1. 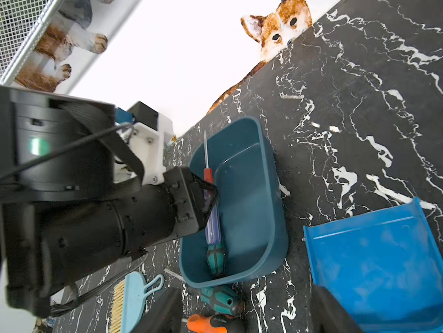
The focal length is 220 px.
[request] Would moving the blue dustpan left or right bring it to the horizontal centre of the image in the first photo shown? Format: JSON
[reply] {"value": "left"}
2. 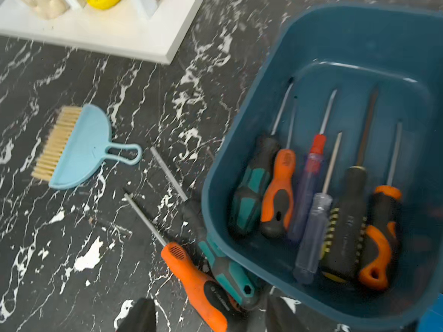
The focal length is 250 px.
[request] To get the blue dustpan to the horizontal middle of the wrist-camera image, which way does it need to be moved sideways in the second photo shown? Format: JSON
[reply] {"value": "right"}
